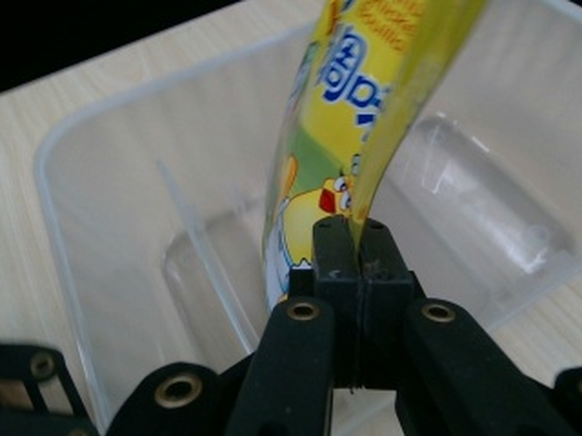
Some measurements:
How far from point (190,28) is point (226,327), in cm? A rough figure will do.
Around 27 centimetres.
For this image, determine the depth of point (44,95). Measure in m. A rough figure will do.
Around 0.31 metres.
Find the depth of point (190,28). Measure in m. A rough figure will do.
Around 0.35 metres.
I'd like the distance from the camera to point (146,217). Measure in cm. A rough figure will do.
Around 20 centimetres.
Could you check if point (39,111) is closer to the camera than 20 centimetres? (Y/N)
N.
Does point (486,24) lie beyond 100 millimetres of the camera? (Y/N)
Y.
